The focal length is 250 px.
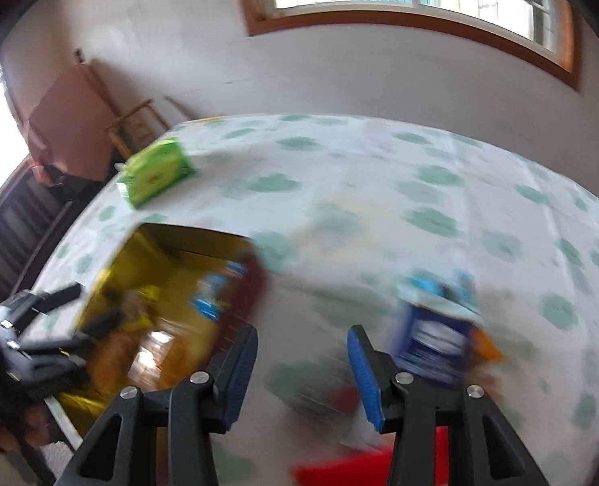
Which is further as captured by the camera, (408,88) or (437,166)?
(408,88)

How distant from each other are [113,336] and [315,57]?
1.19 meters

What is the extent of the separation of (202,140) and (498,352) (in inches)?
23.85

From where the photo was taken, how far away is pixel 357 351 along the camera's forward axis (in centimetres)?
9.7

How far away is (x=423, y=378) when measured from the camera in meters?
0.12

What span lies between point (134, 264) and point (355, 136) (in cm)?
38.8

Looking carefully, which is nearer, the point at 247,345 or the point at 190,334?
the point at 247,345

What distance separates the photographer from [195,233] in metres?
0.23

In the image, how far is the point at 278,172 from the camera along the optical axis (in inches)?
13.72

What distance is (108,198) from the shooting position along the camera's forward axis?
431mm

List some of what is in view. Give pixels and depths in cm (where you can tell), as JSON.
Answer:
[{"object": "dark blue box", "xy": [434, 341], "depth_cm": 13.2}, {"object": "tablecloth", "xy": [386, 196], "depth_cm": 28.4}, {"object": "red packet", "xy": [346, 477]}]

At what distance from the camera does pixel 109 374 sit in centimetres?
16.5

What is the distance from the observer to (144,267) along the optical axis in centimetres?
26.7

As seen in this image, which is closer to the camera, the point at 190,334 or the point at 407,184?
the point at 190,334

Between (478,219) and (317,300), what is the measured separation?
21.9cm

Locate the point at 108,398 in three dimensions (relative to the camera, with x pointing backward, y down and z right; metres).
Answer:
(-0.152, 0.147, -0.191)

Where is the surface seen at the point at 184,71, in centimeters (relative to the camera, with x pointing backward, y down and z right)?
(-112.6, -107.0, -69.2)

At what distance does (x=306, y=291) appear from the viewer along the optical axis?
21.9 cm
